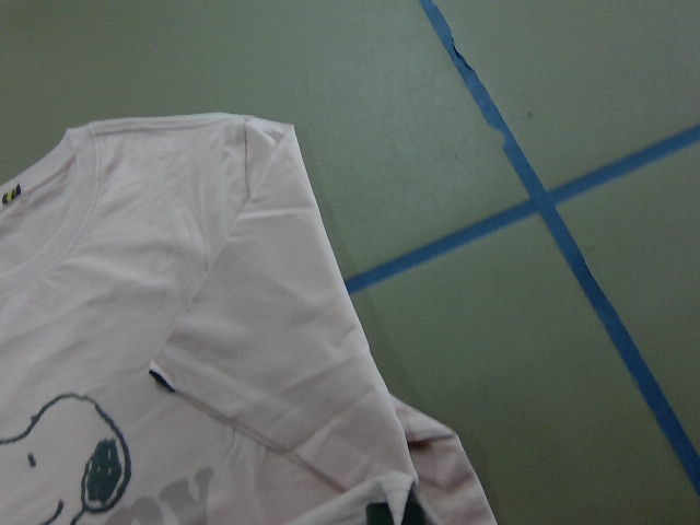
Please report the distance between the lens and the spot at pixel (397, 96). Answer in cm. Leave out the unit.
34.8
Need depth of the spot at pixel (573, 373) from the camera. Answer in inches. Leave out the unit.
10.8
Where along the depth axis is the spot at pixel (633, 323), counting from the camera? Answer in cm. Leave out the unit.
27.5
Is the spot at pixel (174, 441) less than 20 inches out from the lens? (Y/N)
Y
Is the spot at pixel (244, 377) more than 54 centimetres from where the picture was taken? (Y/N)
N
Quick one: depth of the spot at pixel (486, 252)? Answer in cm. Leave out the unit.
30.3
